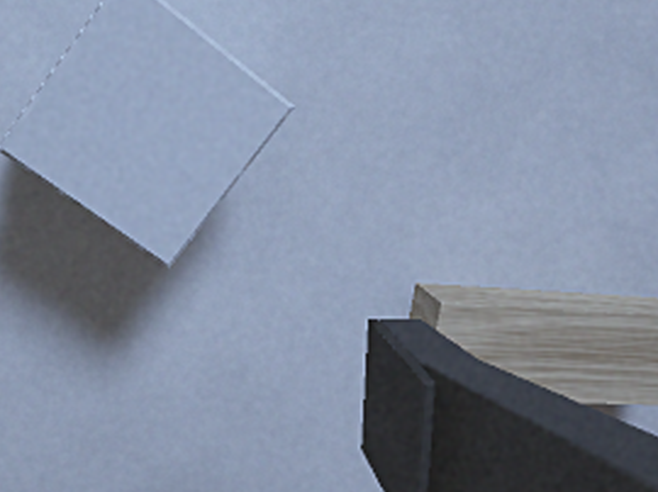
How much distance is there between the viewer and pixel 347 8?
214mm

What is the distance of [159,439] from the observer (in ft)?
0.769

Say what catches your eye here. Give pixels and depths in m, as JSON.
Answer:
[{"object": "block", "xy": [145, 123], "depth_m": 0.159}]

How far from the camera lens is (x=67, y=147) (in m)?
0.155

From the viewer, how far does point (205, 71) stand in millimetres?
160

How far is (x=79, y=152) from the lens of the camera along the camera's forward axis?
6.15 inches

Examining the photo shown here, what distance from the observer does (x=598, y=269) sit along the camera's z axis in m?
0.265
